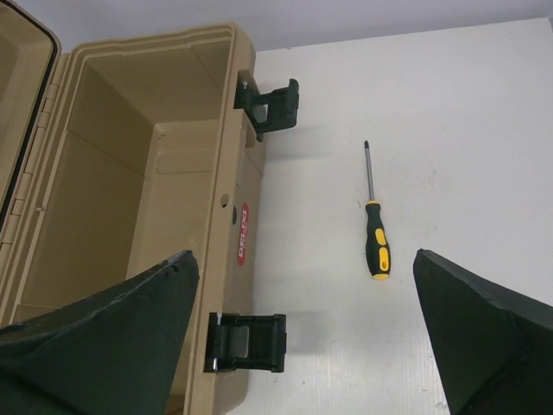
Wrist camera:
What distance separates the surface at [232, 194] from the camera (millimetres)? 362 millimetres
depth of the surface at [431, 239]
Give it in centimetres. 46.2 centimetres
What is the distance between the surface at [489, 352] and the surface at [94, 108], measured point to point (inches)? 21.0 inches
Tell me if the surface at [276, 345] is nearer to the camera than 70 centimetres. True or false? true
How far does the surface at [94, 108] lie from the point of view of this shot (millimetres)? 504 millimetres
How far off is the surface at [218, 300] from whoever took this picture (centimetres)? 33.0 centimetres
